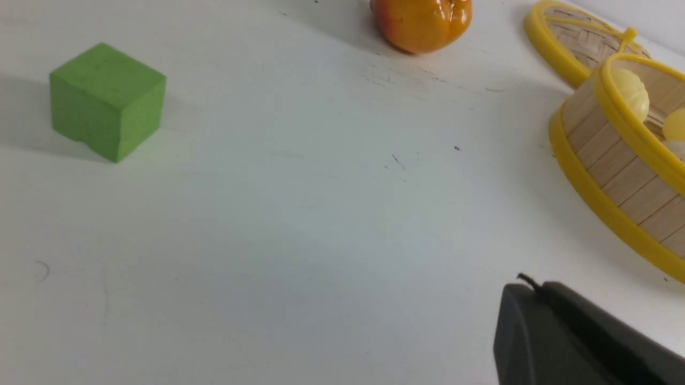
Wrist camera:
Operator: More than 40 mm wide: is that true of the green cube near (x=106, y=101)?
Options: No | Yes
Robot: Yes
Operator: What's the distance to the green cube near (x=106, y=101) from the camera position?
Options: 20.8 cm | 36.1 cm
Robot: 20.8 cm
